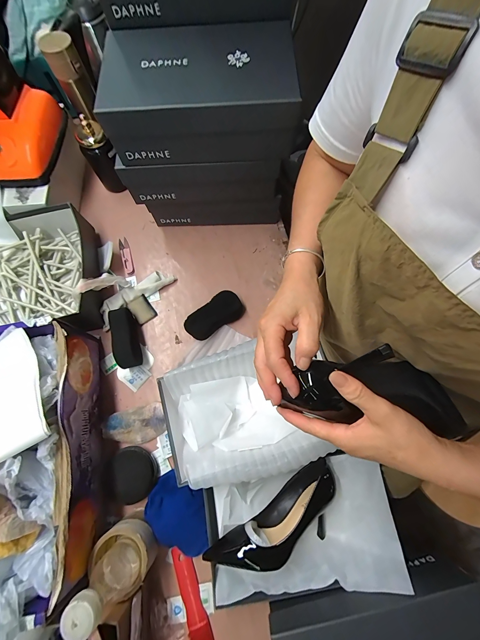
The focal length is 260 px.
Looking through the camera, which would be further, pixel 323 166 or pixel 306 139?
pixel 306 139

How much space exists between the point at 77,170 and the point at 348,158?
0.653m

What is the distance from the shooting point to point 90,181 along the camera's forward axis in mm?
689

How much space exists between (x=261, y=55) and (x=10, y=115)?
49.2 centimetres

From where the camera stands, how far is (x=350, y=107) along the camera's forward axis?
25.5 cm

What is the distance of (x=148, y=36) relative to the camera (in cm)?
41.6

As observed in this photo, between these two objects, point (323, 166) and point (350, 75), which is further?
point (323, 166)

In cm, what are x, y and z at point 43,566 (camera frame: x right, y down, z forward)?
(-25.4, 31.8, 34.1)

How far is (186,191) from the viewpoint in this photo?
53.4 cm

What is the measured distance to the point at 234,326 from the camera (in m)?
0.583

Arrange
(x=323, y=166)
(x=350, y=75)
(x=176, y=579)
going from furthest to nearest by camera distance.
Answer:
(x=176, y=579) > (x=323, y=166) > (x=350, y=75)

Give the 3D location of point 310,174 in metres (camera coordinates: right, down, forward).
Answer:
(0.096, -0.198, 0.359)

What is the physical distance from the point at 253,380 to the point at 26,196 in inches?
23.41

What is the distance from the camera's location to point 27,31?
603 millimetres

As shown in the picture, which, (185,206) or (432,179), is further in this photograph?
(185,206)

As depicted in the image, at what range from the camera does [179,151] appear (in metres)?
0.440

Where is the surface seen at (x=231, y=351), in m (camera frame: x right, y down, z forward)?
(-0.015, 0.057, 0.480)

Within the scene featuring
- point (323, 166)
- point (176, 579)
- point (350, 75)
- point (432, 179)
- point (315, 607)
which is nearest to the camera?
point (432, 179)

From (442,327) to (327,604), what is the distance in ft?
1.489

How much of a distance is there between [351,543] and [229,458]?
0.830 feet

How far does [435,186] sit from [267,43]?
0.398m

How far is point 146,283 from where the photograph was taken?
0.589m

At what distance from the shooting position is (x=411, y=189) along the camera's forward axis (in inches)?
8.09
